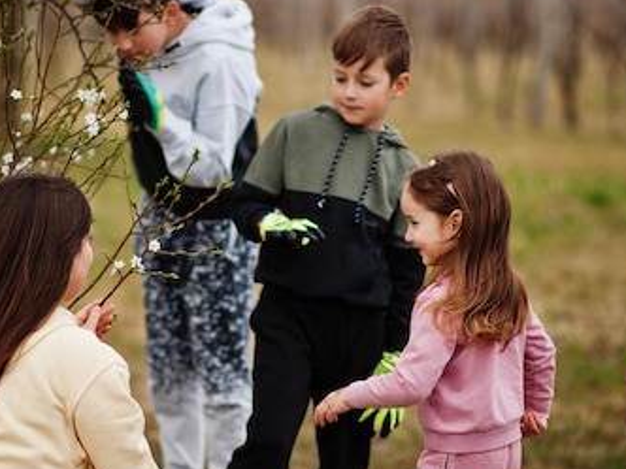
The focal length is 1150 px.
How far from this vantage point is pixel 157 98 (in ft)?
11.9

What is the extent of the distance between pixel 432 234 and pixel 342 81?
696 millimetres

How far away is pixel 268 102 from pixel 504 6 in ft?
34.2

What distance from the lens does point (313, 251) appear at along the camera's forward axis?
11.4ft

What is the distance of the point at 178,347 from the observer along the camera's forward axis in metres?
4.20

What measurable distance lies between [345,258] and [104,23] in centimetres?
106

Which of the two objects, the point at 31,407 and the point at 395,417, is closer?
the point at 31,407

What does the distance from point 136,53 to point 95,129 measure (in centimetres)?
80

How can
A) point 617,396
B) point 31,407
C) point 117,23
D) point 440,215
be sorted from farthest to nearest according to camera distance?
point 617,396 > point 117,23 > point 440,215 > point 31,407

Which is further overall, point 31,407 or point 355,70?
point 355,70

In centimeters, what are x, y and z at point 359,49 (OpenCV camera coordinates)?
(14, -56, 351)

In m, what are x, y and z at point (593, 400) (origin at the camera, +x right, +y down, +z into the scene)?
(1.53, 0.91, 6.49)

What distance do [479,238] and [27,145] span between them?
128 cm

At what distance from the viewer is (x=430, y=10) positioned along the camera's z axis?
31740 millimetres

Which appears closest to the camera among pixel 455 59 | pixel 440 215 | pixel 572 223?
pixel 440 215

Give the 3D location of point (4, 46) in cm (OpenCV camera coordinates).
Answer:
(-83, -51, 304)

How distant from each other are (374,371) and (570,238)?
307 inches

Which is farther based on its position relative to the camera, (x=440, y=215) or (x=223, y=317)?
(x=223, y=317)

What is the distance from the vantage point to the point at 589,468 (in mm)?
5423

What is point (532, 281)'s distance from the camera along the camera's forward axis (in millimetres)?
9452

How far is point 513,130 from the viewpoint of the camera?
21195 millimetres

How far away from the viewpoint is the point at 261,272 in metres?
3.56

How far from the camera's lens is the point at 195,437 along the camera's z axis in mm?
4239
